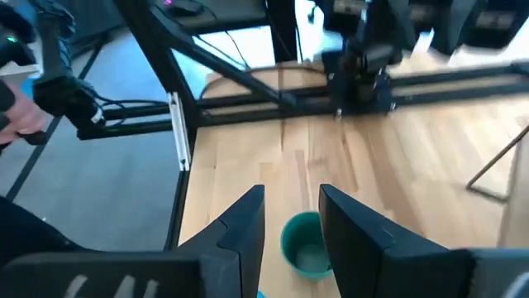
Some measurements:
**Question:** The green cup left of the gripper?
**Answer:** No

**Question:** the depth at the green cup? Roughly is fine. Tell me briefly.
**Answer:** Somewhere near 17 inches.

